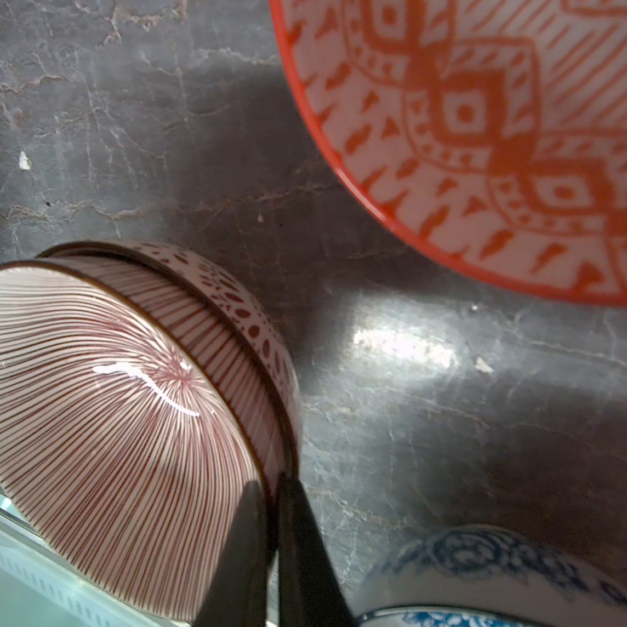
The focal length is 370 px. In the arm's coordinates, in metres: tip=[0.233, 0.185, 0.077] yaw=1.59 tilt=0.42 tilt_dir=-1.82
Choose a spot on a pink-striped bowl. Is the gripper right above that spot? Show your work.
Pink-striped bowl: at (130, 413)
Spot straight below the gripper: (336, 366)
Error right in the image ≈ -0.075 m
Error up in the image ≈ -0.017 m
Image right, in the arm's axes = (cos(yaw), sin(yaw)) = (cos(1.59), sin(1.59)) = (-0.019, 1.000)
Image up, in the arm's axes = (-sin(yaw), cos(yaw)) = (-1.000, -0.019)
Move = error right × image right + error up × image up = -0.075 × (-0.019, 1.000) + (-0.017) × (-1.000, -0.019) = (0.018, -0.075) m
New position = tip + move = (0.233, 0.185) + (0.018, -0.075) = (0.251, 0.110) m
Length of the move = √(0.018² + (-0.075)²) = 0.077 m
Lined up (within 0.02 m)? 0.077 ≥ 0.02, so no
